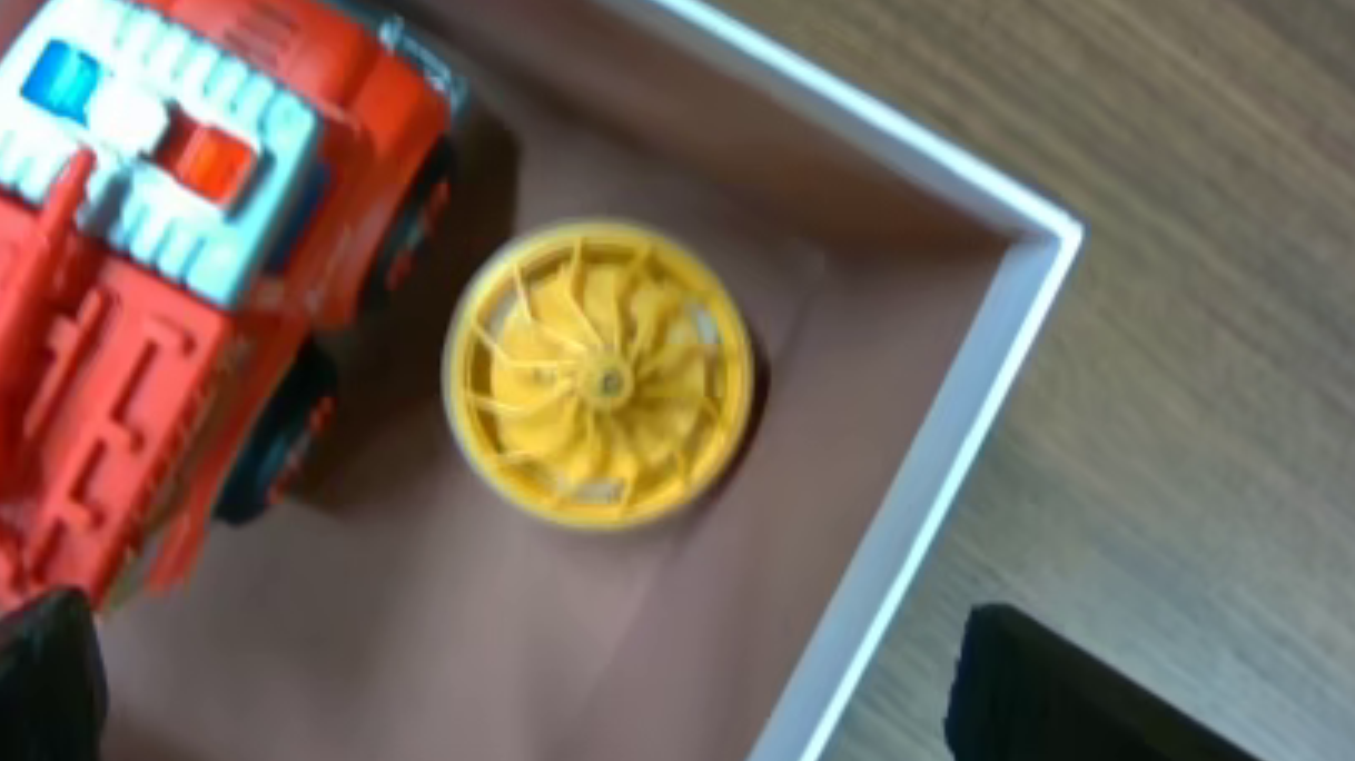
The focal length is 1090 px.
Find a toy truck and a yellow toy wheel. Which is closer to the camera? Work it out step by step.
Toy truck: at (71, 402), depth ≈ 12.6 cm
Yellow toy wheel: at (599, 338), depth ≈ 17.6 cm
Depths: 12.6 < 17.6
Closer: toy truck
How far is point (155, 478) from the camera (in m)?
0.128
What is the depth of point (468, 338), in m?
0.178
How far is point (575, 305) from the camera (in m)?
0.176
